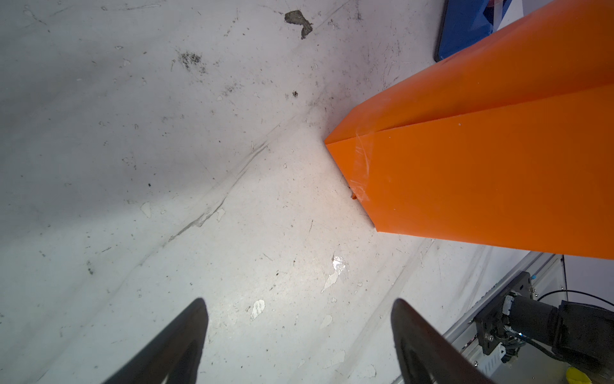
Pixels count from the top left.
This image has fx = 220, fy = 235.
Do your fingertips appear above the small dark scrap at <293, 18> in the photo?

No.

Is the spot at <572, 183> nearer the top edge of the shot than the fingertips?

Yes.

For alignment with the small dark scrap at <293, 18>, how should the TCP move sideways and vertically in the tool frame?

Aiming the tool tip at the small dark scrap at <293, 18> without moving forward requires 5 mm to the left and 137 mm up.

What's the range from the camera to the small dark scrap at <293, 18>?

The estimated depth of the small dark scrap at <293, 18> from the camera is 228 mm.

